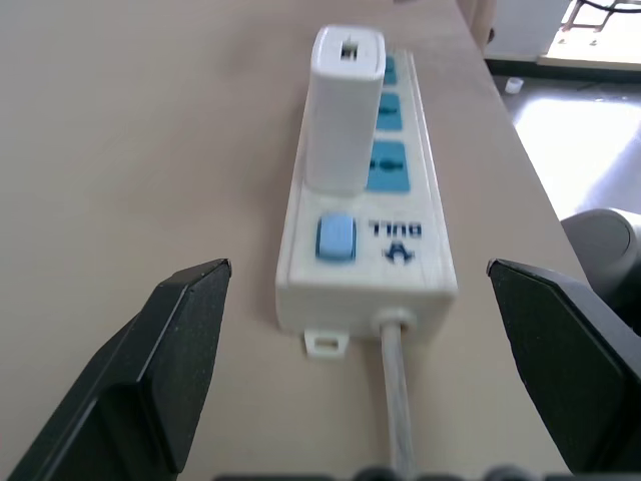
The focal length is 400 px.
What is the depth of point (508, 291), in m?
0.094
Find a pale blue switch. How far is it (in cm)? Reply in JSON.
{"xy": [337, 227], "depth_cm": 13.7}
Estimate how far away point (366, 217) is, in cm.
14.5
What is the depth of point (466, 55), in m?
0.308
